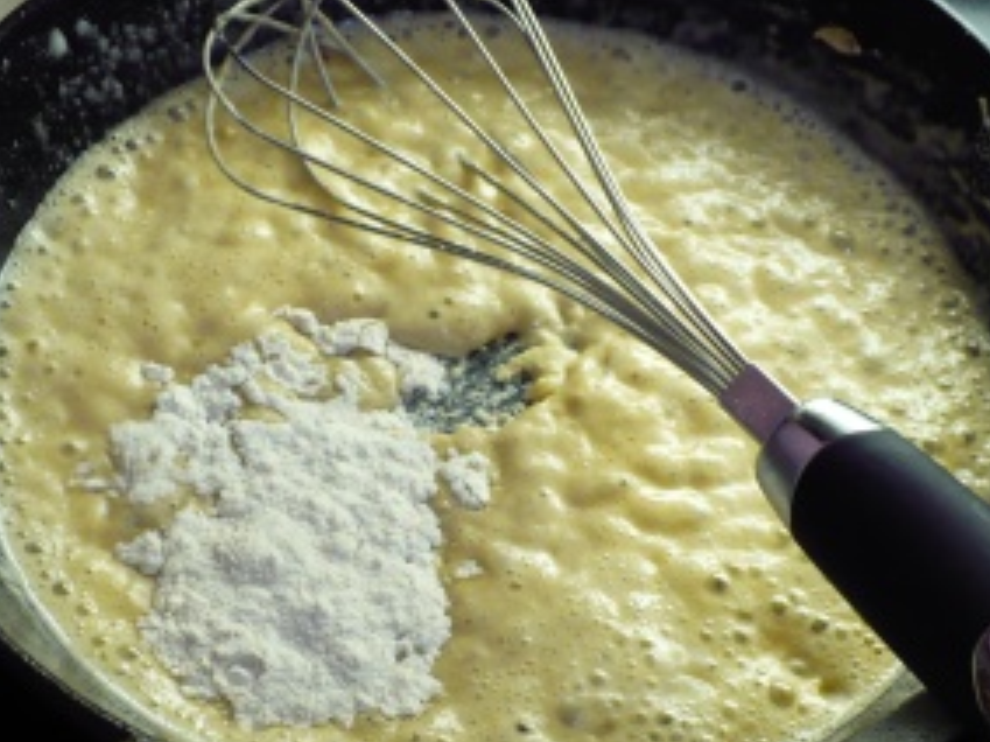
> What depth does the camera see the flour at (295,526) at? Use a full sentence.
The camera is separated from the flour at (295,526) by 604 mm.
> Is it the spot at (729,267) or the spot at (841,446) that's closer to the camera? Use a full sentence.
Between the spot at (729,267) and the spot at (841,446), the one closer to the camera is the spot at (841,446).
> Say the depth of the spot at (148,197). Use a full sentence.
In this image, the depth of the spot at (148,197) is roughly 672 mm.
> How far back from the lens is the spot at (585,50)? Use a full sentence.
The distance between the lens and the spot at (585,50) is 700 mm.
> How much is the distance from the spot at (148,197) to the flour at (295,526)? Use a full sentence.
A string stretched from the spot at (148,197) to the flour at (295,526) would measure 108 mm.
